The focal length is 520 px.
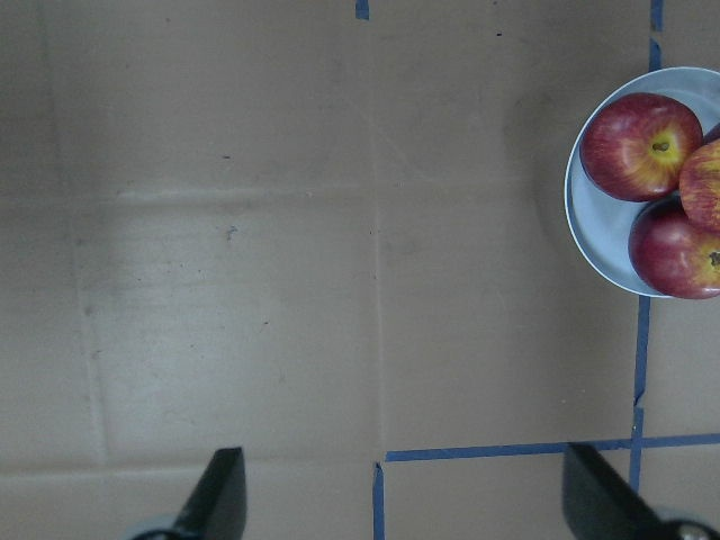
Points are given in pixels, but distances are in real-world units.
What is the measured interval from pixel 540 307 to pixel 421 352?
110 mm

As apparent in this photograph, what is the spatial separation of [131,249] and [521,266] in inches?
12.87

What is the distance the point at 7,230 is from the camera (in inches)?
16.71

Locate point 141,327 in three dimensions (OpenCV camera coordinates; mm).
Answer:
(-186, 47, 442)

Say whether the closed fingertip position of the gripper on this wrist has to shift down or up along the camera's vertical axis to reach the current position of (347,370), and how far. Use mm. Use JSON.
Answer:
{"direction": "down", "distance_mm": 28}

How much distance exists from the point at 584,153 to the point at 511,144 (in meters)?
0.059

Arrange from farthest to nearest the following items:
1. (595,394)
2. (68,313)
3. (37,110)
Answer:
(595,394) > (68,313) > (37,110)

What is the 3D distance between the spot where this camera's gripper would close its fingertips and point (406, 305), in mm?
290

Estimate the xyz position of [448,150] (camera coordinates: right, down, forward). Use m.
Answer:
(0.071, -0.100, 0.427)

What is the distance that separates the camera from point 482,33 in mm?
413

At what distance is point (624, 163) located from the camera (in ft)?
1.201

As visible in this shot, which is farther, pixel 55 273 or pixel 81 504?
pixel 81 504

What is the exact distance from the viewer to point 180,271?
43.6 cm

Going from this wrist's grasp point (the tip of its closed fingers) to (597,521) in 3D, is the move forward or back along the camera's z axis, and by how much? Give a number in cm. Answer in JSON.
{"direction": "back", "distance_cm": 3.7}

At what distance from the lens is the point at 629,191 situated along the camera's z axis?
0.379 meters

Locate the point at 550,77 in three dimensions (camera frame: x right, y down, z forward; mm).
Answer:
(152, -157, 420)

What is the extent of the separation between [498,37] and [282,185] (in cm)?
20.8

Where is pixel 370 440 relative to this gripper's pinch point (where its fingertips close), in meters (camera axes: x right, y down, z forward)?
(-0.004, 0.093, 0.306)

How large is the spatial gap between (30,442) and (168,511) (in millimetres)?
133

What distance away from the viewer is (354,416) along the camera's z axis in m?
0.462

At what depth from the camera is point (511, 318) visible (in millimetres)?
453

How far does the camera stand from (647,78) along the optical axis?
40.6cm

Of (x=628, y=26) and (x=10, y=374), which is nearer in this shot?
(x=628, y=26)

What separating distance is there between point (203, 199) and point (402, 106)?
17.8 centimetres

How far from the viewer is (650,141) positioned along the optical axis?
36.0 cm

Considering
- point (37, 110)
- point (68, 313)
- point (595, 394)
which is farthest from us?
point (595, 394)
